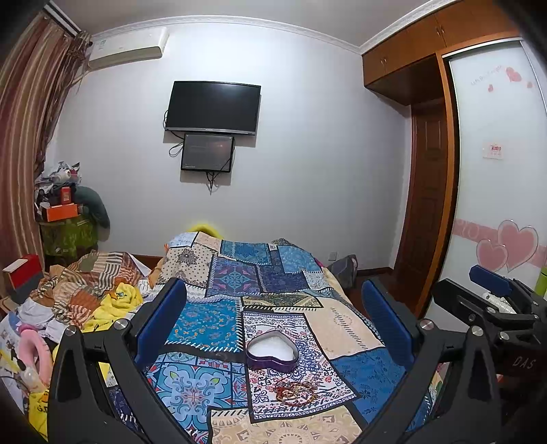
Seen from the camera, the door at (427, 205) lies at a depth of 67.6 inches.
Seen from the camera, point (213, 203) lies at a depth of 65.3 inches.
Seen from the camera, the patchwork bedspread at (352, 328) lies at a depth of 19.1 inches.
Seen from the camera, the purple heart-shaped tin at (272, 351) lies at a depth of 14.0 inches.
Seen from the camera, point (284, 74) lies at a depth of 61.4 inches.
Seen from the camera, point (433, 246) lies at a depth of 63.2 inches.
